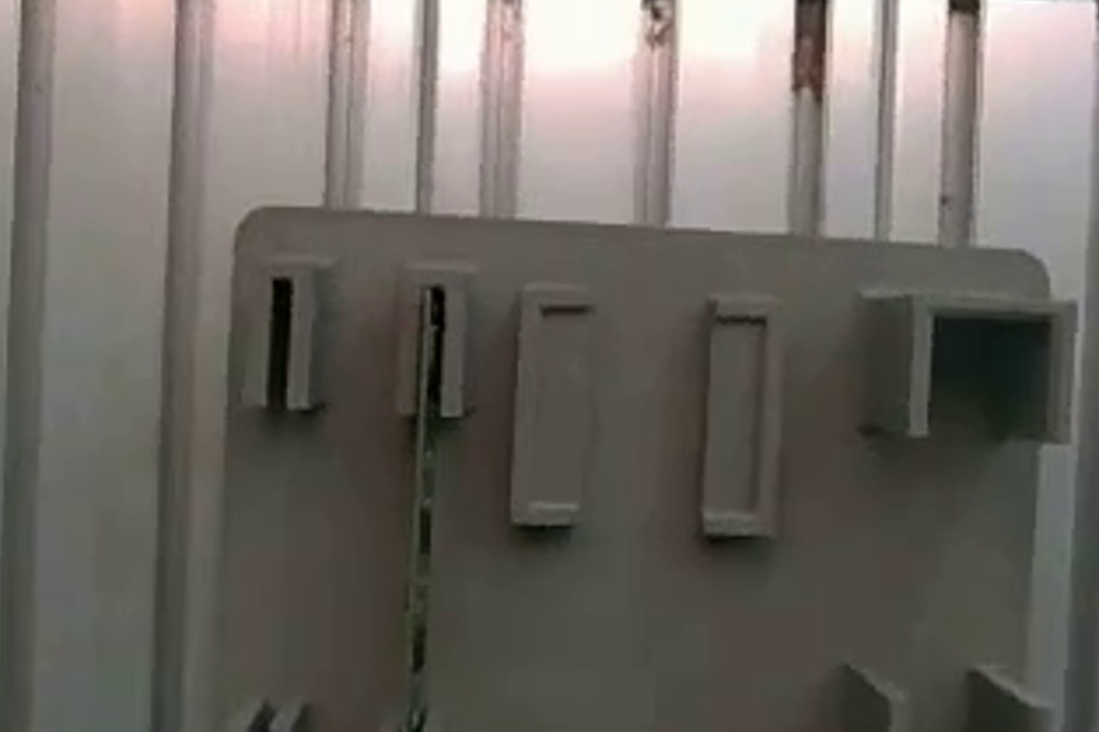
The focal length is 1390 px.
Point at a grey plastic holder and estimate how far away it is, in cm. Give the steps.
Position in the image: (740, 457)
Opposite edges: (219, 602), (1023, 645)
Size in the image = sqrt((1023 - 219)**2 + (645 - 602)**2) = 805 px
Real size ~ 20.5 cm
Depth = focal length * real size / size in the image = 1390 * 20.5 / 805 = 35.4 cm
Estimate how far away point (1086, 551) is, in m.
0.361
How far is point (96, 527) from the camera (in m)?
0.355
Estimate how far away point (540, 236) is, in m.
0.349
